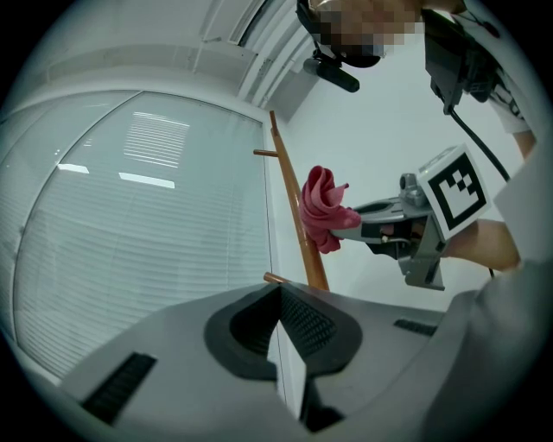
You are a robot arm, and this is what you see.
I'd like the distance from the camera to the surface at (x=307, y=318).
66mm
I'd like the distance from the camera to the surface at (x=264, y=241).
503mm
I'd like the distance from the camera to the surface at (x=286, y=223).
578mm
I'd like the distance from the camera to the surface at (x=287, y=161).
334mm
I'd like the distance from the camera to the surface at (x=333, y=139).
690mm
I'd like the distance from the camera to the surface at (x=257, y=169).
661mm
